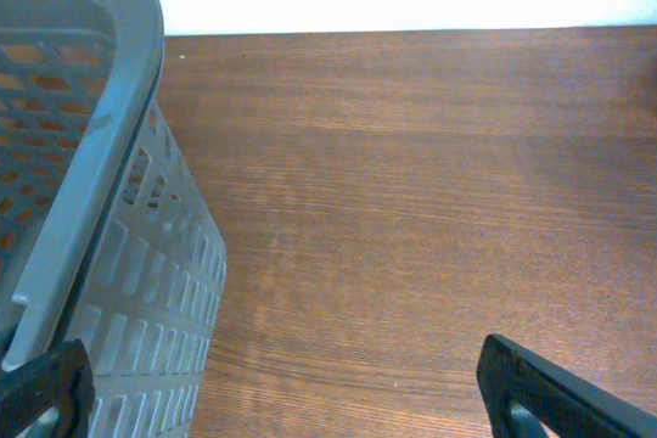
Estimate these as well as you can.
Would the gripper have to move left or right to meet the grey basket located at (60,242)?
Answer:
left
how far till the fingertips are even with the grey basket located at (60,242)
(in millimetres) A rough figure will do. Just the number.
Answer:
33
